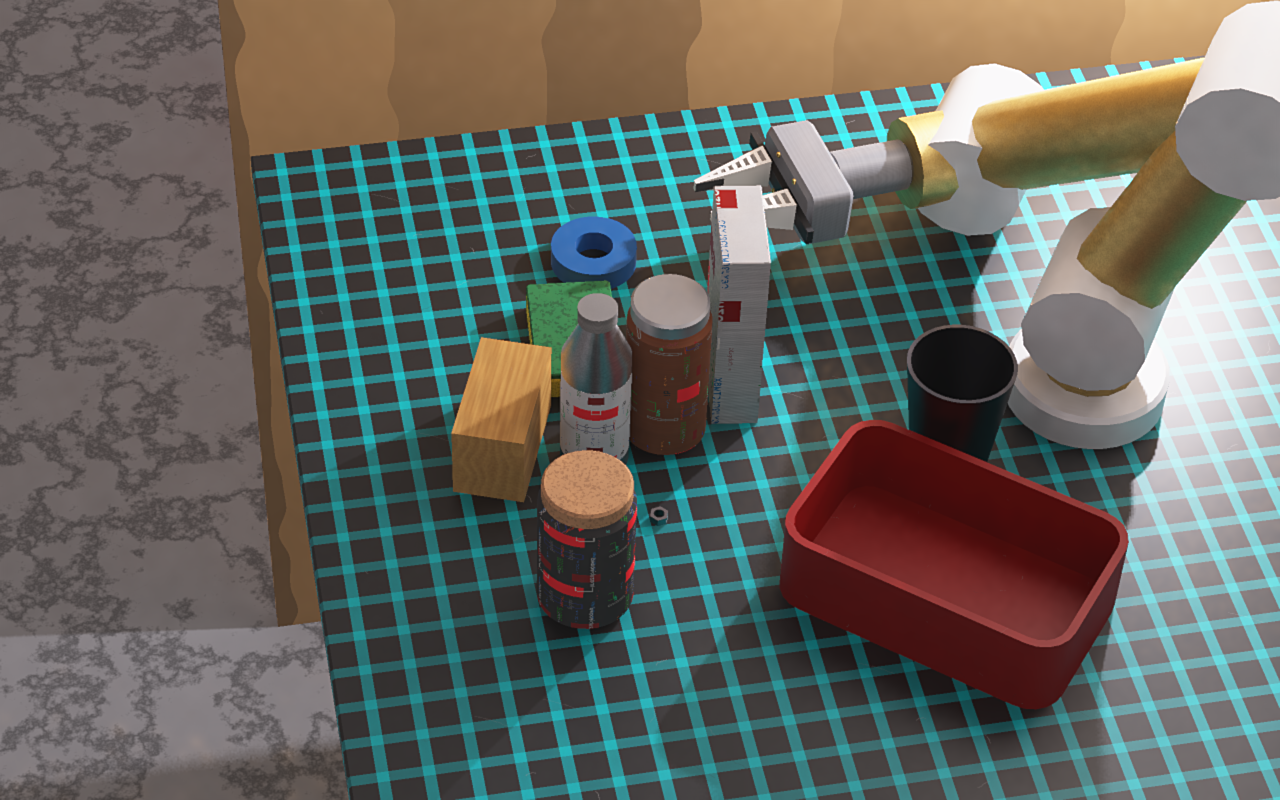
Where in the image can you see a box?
(737, 302)

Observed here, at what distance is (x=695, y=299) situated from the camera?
218.0cm

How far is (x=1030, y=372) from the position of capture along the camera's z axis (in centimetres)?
228.8

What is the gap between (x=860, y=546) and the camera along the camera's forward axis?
2.197 metres

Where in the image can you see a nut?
(659, 512)

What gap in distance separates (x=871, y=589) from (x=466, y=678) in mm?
301

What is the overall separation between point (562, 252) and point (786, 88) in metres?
0.436

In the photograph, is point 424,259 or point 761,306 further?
point 424,259

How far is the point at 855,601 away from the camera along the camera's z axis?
83.29 inches

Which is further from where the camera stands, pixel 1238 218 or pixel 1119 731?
pixel 1238 218

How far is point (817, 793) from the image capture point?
2.038m

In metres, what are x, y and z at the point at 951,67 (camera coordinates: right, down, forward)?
(0.298, -0.318, 2.760)

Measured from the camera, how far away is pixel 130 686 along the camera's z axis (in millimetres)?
3086

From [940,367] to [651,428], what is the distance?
0.228 metres

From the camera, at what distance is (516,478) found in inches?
86.83

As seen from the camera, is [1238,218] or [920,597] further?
[1238,218]

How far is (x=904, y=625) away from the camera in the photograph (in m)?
2.104

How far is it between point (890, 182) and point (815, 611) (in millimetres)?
411

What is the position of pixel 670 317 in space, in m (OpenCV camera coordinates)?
(0.023, -0.062, 2.166)
